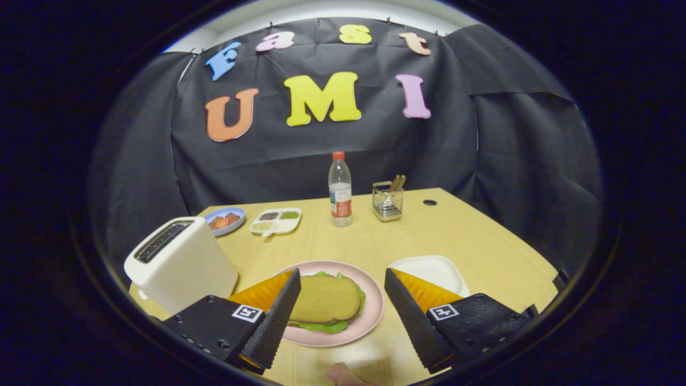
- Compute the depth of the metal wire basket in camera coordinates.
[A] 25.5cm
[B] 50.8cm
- B
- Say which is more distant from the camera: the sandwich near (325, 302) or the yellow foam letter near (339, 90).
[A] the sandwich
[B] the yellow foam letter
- B
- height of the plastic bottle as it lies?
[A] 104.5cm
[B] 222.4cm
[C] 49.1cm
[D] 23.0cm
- D
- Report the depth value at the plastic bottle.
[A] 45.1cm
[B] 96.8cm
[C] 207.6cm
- A
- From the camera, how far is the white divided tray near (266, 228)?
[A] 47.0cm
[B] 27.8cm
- A
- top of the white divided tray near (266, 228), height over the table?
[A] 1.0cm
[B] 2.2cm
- B
